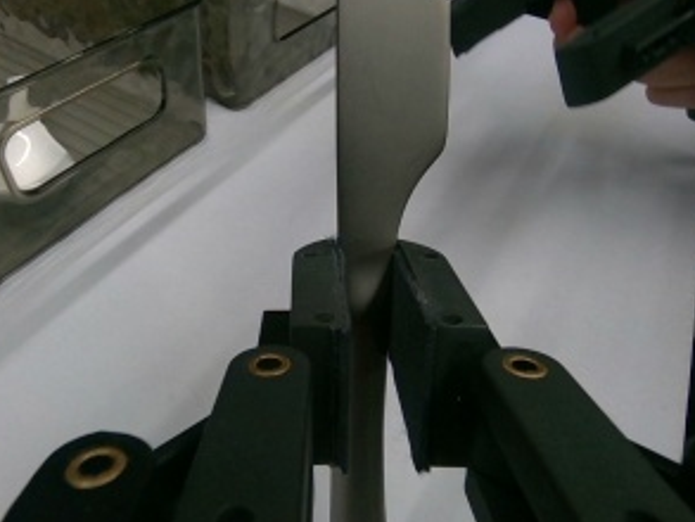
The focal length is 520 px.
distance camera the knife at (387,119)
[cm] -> 8.7
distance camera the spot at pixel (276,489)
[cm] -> 4.8
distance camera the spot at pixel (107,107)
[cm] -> 29.2
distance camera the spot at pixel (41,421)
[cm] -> 17.3
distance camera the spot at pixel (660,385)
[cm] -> 22.0
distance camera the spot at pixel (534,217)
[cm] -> 28.1
